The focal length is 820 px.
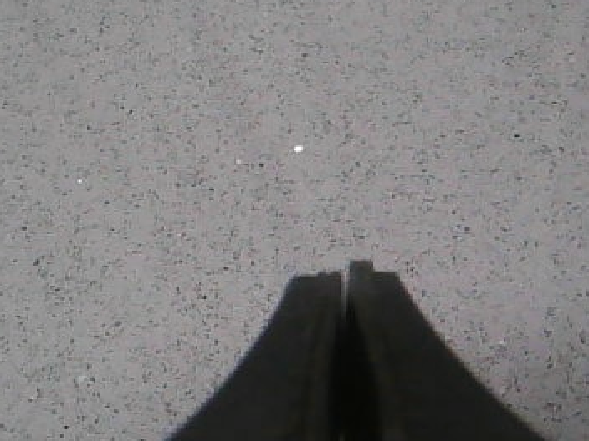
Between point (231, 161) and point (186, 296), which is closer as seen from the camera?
point (186, 296)

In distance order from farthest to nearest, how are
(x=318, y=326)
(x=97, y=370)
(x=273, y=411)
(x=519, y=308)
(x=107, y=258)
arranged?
(x=107, y=258) → (x=97, y=370) → (x=519, y=308) → (x=318, y=326) → (x=273, y=411)

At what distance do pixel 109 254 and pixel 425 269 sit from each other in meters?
0.176

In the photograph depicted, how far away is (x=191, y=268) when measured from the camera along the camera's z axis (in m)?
0.451

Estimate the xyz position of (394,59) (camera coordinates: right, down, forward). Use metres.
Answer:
(0.059, -0.096, 0.480)

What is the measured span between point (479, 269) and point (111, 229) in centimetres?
20.7

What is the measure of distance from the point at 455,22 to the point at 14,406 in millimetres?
322

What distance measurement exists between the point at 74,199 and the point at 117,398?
124 mm

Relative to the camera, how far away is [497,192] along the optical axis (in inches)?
16.81

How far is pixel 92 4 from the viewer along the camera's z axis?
0.559 metres

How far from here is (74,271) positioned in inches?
18.45

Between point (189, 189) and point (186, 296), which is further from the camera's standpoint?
point (189, 189)

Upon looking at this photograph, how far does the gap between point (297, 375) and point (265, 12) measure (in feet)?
1.493

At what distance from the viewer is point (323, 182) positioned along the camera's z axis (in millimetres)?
455

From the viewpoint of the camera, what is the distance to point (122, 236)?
0.471 m

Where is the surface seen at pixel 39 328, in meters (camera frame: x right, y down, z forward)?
(-0.136, 0.057, 0.458)

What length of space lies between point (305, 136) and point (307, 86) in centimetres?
3.5

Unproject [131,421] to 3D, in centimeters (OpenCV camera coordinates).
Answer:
(-7.9, 9.8, 42.2)

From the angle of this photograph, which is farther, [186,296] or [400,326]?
[186,296]

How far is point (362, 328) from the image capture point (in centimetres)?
10.3

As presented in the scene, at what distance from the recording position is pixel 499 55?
46.3 cm

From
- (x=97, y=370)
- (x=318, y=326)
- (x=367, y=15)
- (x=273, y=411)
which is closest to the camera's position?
(x=273, y=411)

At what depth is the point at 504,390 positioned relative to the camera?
0.383m
